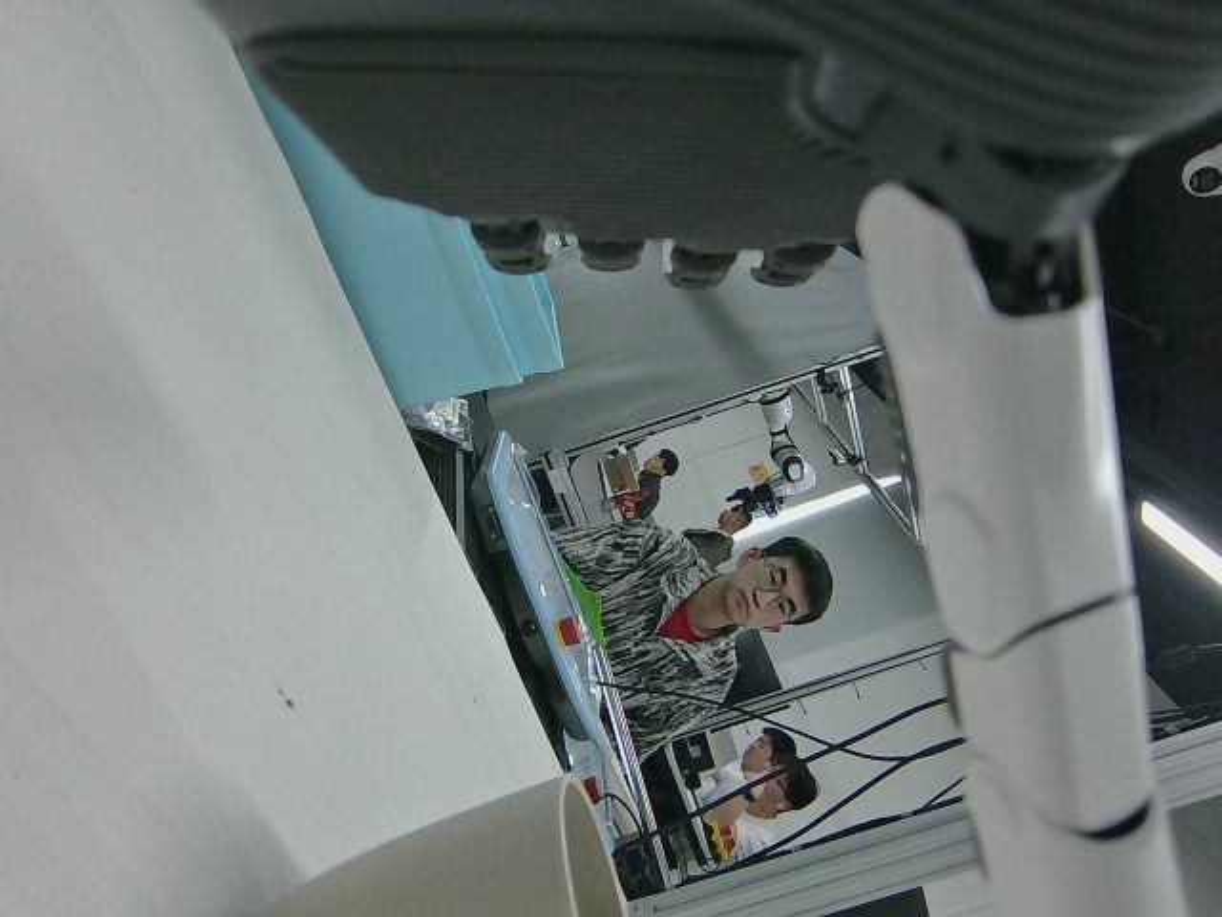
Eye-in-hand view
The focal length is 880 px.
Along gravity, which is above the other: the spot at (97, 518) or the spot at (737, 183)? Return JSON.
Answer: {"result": "spot at (737, 183)"}
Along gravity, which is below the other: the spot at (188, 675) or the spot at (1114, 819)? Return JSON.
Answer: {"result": "spot at (188, 675)"}
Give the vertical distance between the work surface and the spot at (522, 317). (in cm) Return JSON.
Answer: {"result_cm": 10.3}
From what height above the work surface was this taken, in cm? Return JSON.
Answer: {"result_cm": 16.2}
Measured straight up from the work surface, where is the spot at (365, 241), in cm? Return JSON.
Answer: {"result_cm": 2.4}
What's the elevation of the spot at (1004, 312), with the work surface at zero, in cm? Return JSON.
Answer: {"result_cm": 19.4}
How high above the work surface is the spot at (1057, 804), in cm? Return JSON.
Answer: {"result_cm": 19.3}
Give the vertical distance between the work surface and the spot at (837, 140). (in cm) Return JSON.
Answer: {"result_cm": 18.6}
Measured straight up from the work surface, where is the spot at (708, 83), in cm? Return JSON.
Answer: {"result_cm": 17.6}
